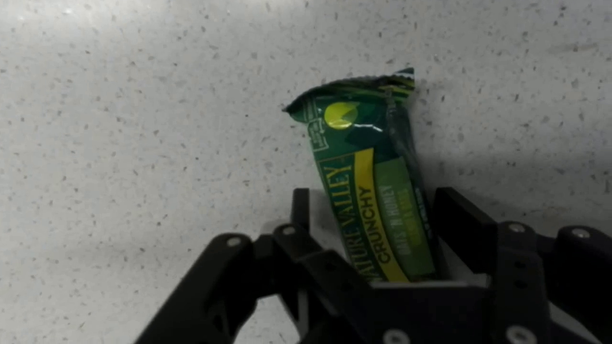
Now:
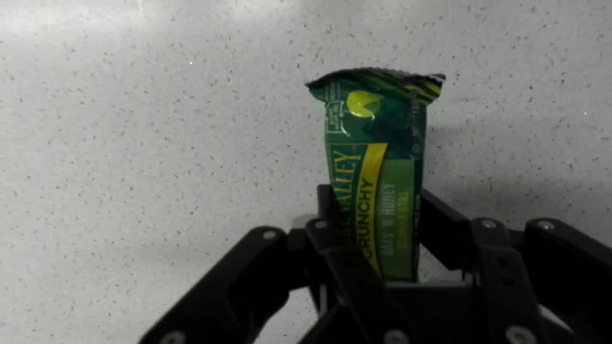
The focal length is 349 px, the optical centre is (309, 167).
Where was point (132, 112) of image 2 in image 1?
[70, 82]
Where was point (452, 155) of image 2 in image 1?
[546, 137]
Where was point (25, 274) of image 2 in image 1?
out of view
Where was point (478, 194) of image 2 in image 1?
[586, 197]
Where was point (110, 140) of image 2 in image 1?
[44, 122]
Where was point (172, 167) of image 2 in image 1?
[130, 160]
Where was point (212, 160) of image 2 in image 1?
[183, 149]
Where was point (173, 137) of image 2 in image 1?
[128, 117]
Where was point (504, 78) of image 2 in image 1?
out of view
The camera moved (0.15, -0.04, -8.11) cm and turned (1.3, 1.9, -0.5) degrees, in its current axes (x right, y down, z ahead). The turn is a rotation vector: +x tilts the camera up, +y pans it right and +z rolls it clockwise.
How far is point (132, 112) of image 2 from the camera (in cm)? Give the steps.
Same point in image 1: (70, 82)
Lens distortion: small
Without the rotation = (70, 82) rotated by (-1.3, -1.9, 0.5) degrees = (55, 86)
Disparity in x = 55 − 132 = -77 px
Pixels from centre = 55 − 309 = -254 px
Depth = (focal length × move right − pixels from centre × move ahead) ÷ disparity = (349 × 0.15 − (-254) × (-8.11)) ÷ (-77) = (52.35 − 2059.94) ÷ (-77) = -2007.59 ÷ (-77) = 26.1 cm
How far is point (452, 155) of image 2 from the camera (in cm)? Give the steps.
Same point in image 1: (546, 137)
Lens distortion: small
Without the rotation = (546, 137) rotated by (-1.3, -1.9, 0.5) degrees = (529, 147)
Disparity in x = 529 − 452 = 77 px
Pixels from centre = 529 − 309 = 220 px
Depth = (focal length × move right − pixels from centre × move ahead) ÷ disparity = (349 × 0.15 − 220 × (-8.11)) ÷ 77 = (52.35 − (-1784.2)) ÷ 77 = 1836.55 ÷ 77 = 23.9 cm
